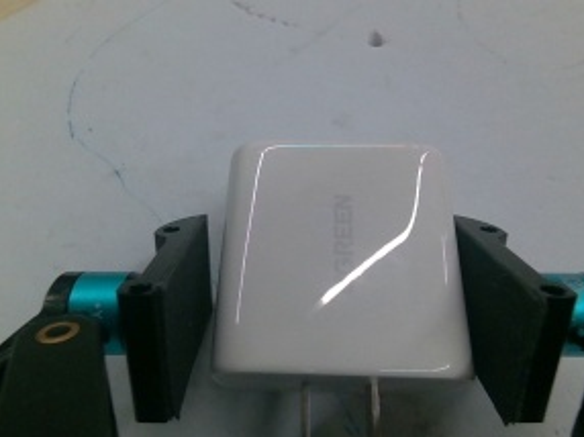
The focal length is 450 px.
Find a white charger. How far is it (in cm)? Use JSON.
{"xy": [342, 311], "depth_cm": 7.8}
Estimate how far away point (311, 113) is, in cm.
13.2
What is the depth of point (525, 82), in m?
0.136
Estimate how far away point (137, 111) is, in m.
0.133
